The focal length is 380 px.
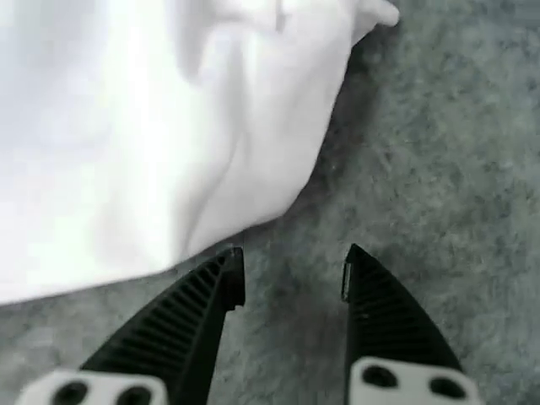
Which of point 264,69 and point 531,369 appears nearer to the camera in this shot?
point 264,69

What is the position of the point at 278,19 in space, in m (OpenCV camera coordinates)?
(0.006, -0.061, 0.132)

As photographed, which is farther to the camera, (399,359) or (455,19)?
(455,19)

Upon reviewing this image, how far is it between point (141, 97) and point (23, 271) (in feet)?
0.249

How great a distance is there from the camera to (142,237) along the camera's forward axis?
0.460 feet

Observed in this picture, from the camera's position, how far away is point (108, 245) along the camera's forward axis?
5.55 inches

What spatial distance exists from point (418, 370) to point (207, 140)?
91 millimetres

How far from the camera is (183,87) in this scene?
0.133 metres

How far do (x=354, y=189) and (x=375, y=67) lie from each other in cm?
4.8

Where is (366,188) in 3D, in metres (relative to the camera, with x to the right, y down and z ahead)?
(0.043, -0.004, 0.154)

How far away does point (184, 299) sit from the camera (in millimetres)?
103

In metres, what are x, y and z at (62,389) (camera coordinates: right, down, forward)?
(-0.037, 0.036, 0.072)

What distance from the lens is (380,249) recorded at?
0.156 meters

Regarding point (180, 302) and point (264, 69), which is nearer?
point (180, 302)

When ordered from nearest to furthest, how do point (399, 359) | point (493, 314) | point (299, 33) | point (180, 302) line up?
point (399, 359) < point (180, 302) < point (299, 33) < point (493, 314)

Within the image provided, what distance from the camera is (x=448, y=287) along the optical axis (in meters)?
0.159

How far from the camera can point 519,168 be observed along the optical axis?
0.519 ft

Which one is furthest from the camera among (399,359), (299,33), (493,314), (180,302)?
(493,314)

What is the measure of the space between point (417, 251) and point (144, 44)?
0.132m

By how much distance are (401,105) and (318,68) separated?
4.2 centimetres

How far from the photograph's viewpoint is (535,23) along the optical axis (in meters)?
0.155

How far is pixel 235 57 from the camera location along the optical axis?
13.2cm

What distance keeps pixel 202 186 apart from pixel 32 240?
0.064 metres
